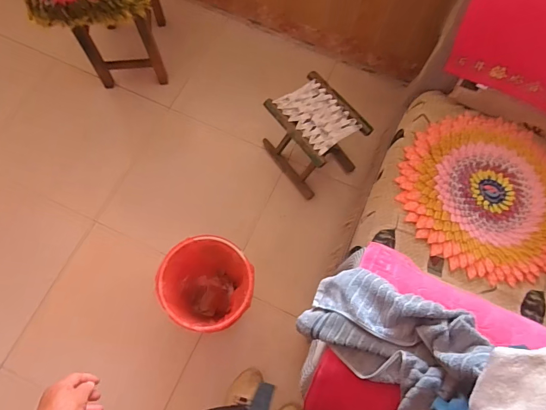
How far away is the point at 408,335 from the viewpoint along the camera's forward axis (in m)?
0.575

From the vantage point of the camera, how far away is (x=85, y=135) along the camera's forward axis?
1.376m

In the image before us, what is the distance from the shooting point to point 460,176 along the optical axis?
0.896 meters

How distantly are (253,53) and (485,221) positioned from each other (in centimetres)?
100.8

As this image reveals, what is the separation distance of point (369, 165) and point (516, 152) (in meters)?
0.419

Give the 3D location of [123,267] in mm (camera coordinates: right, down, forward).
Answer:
(-464, 193, 1147)

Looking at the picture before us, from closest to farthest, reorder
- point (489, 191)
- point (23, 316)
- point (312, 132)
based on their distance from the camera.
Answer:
point (489, 191) < point (312, 132) < point (23, 316)

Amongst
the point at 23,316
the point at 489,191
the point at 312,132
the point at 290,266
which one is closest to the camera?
the point at 489,191

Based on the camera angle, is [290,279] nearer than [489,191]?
No

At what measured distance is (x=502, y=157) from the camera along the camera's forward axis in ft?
2.973

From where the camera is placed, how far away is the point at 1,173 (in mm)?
1285

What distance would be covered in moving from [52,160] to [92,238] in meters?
0.397

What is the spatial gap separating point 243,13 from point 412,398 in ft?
4.506

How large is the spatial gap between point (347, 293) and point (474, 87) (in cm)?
64.5

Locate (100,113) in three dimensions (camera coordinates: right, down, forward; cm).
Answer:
(-64.2, -34.1, 138.2)

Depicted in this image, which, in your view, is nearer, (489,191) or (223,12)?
(489,191)

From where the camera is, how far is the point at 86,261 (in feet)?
3.811

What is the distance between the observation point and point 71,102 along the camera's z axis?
136.3 centimetres

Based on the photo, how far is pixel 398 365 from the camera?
556 millimetres

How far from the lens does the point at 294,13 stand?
1328mm

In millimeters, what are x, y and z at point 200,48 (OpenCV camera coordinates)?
(-274, -588, 1395)

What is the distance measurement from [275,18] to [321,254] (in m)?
0.881

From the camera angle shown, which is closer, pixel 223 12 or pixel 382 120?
pixel 382 120
